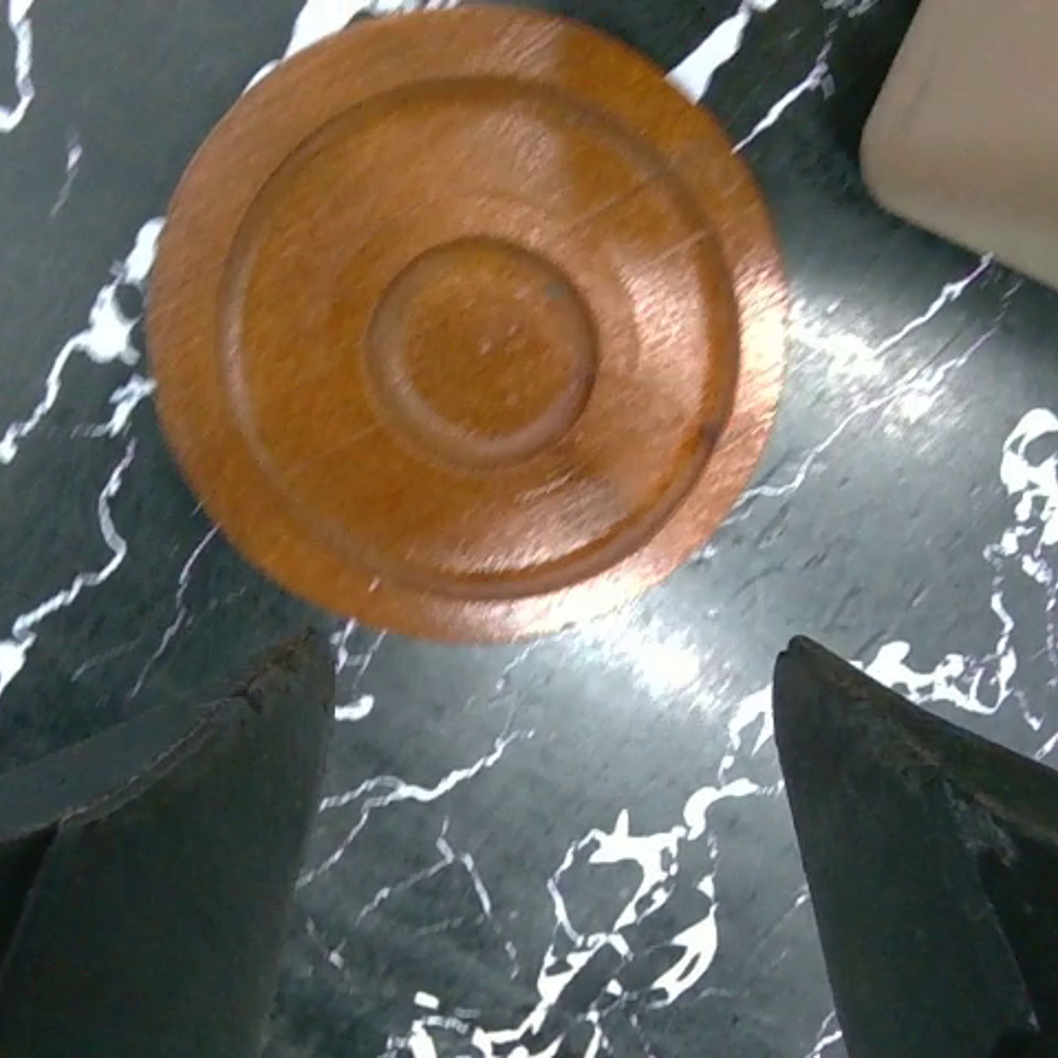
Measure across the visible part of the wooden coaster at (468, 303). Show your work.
Actual size ≈ 10.8 cm
Edge pixels: (155, 371), (781, 278)
Apparent size = sqrt((781 - 155)^2 + (371 - 278)^2) = 633 px
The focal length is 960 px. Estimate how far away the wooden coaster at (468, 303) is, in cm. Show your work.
Distance = focal length * actual size / apparent size = 960 * 10.8 / 633 = 16.4 cm
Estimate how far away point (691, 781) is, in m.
0.216
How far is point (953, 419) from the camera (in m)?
0.191
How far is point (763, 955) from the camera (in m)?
0.238
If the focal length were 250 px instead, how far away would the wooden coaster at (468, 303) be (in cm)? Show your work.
Distance = focal length * actual size / apparent size = 250 * 10.8 / 633 = 4.3 cm
